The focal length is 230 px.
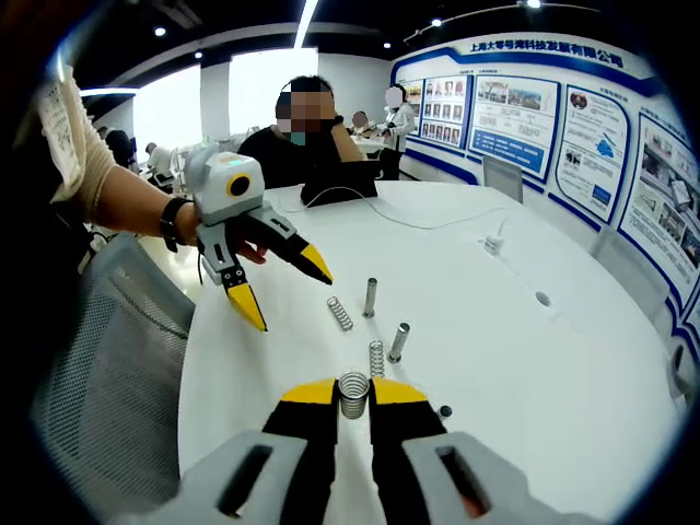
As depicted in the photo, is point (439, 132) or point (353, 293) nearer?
point (353, 293)

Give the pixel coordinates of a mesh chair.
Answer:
(119, 361)

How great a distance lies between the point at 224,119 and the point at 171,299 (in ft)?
15.212

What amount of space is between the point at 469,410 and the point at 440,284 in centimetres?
21.2

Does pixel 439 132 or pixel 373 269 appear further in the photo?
pixel 439 132

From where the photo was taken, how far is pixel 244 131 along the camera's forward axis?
3.432 meters

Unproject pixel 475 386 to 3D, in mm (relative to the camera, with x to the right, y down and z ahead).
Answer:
(140, 134, 216)

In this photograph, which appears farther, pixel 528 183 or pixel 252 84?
pixel 252 84

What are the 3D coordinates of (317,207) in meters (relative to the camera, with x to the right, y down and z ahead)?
(-0.098, -0.170, 0.600)

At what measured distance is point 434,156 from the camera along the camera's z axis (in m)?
3.048

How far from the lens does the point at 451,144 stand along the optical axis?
2.640 metres

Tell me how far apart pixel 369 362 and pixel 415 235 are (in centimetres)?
32.6

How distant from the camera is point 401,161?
3.990 meters

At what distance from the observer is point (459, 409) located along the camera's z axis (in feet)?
0.642

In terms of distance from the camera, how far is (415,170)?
3.636 m

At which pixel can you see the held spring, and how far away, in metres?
(352,394), 0.111 metres

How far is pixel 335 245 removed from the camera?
0.444 meters

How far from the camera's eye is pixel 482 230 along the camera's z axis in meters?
0.548

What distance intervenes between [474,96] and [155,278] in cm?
321.5
